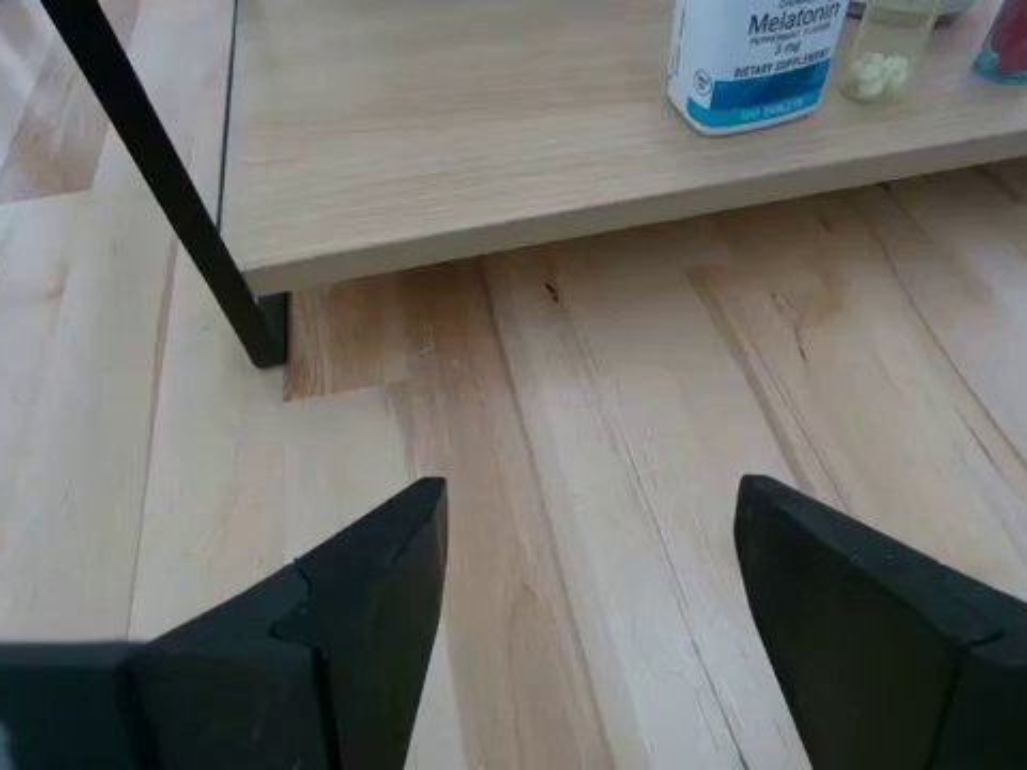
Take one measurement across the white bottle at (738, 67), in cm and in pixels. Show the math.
Physical size ≈ 5.2 cm
Endpoints: (670, 67), (829, 67)
Size in pixels = 829 - 670 = 159 px
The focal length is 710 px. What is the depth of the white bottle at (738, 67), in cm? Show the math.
Depth = focal length × physical size / size in pixels = 710 × 5.2 / 159 = 23.2 cm
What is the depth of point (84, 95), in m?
0.368
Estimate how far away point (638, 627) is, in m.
0.191
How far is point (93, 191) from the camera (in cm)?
31.7
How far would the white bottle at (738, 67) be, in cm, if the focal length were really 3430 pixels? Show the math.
Depth = focal length × physical size / size in pixels = 3430 × 5.2 / 159 = 112.2 cm
